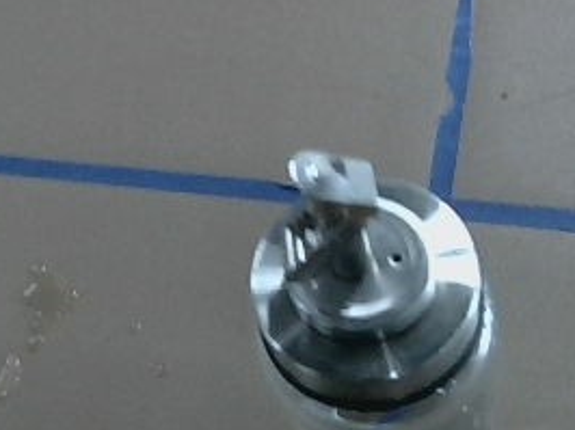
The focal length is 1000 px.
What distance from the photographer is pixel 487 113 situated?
42.9cm

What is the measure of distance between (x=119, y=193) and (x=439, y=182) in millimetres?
138

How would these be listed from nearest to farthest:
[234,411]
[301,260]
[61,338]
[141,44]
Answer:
1. [301,260]
2. [234,411]
3. [61,338]
4. [141,44]

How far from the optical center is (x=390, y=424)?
234mm

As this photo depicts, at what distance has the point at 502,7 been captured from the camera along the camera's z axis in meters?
0.45

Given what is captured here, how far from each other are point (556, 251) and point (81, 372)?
0.20 metres

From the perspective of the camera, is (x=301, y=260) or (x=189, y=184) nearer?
(x=301, y=260)

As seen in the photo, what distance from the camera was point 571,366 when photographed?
1.216 ft

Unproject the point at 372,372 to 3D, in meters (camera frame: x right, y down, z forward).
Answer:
(0.019, 0.034, 0.215)

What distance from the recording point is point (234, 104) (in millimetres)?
450

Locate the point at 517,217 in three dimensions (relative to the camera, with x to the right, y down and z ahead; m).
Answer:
(0.093, 0.001, 0.403)

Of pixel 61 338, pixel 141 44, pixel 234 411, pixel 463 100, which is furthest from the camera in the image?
pixel 141 44

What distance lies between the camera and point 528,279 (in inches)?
15.35

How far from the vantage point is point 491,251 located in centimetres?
39.8

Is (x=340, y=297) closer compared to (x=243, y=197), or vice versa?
(x=340, y=297)

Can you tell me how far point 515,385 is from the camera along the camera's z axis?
37.0cm

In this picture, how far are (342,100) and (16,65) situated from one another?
0.521 feet

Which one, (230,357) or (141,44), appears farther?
(141,44)

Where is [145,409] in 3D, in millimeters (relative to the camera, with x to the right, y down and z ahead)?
(-55, 76, 387)

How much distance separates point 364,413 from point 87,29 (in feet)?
1.03

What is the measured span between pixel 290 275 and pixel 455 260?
3.7 centimetres

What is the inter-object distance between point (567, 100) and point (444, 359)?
9.44 inches

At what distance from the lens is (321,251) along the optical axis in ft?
0.67
